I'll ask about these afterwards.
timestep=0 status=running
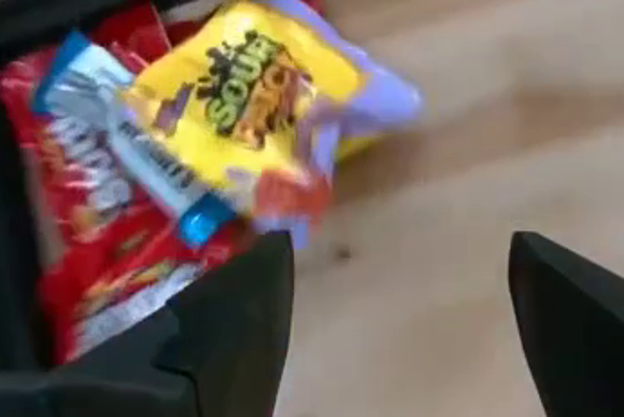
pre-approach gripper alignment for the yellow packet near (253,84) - 1.8 inches to the left and 0.5 inches up
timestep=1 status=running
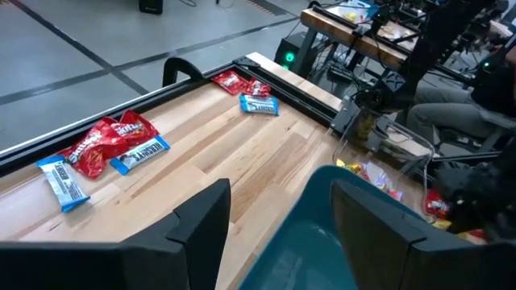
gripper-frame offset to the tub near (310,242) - 2.7 inches to the right, 8.7 inches down and 9.2 inches forward
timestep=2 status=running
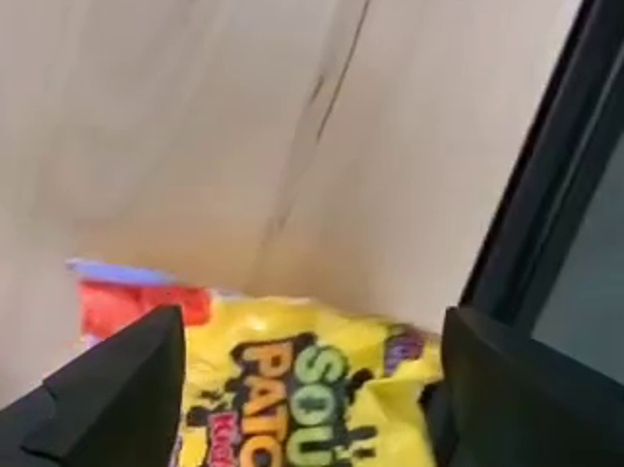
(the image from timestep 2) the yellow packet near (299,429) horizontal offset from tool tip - 0.1 inches to the left
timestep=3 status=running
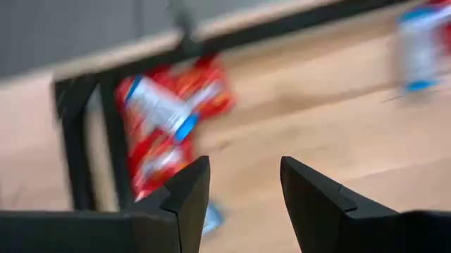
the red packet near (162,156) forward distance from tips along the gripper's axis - 5.6 inches
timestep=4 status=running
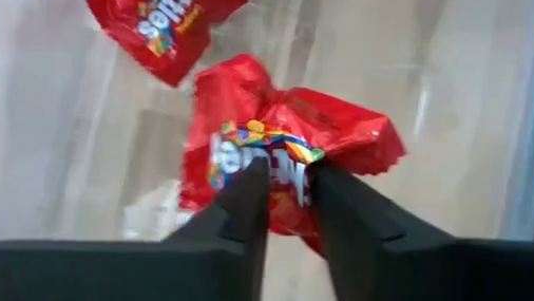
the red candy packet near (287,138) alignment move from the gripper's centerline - 0.1 inches to the left and 0.6 inches up
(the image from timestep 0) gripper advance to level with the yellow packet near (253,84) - 3.9 inches
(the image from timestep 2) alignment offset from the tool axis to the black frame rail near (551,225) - 2.4 inches to the right and 0.1 inches up
